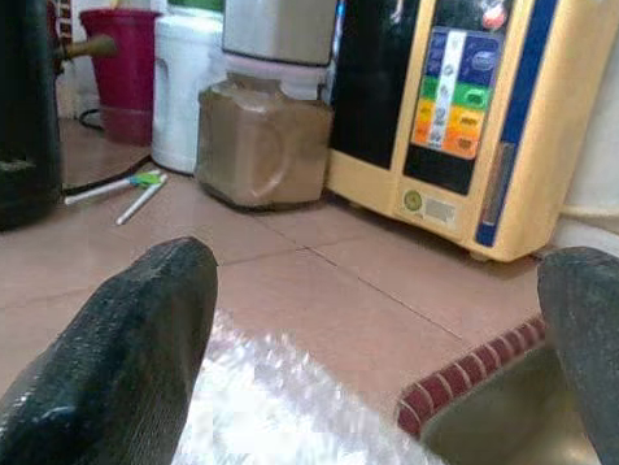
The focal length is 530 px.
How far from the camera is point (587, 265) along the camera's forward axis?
8.8 centimetres

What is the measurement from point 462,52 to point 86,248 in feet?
1.095

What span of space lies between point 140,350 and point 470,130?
0.399m

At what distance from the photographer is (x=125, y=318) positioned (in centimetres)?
6.9

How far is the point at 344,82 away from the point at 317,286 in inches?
8.93

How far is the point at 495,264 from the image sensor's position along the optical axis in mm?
469

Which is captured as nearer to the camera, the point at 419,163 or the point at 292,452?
the point at 292,452

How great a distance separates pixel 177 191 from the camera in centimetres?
54.8

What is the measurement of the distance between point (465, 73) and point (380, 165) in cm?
11.5

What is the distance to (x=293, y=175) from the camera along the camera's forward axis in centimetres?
51.3

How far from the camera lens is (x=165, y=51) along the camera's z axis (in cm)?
57.1

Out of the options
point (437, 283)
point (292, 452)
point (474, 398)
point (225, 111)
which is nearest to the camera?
point (292, 452)

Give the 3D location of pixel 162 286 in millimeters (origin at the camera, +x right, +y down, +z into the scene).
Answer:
(-22, 8, 79)

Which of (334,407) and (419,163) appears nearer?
(334,407)

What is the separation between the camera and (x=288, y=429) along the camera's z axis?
0.615 feet

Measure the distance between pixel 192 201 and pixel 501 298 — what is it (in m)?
0.305

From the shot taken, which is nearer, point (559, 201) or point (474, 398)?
point (474, 398)

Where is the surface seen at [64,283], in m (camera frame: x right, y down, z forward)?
(-0.162, 0.034, 0.354)

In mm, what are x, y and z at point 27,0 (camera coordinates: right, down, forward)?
(-198, -163, 378)

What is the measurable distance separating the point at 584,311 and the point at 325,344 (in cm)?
24.7

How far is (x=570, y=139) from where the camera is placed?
17.02 inches

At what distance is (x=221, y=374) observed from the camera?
8.31 inches

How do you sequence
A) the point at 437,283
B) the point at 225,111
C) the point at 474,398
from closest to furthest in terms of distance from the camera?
1. the point at 474,398
2. the point at 437,283
3. the point at 225,111
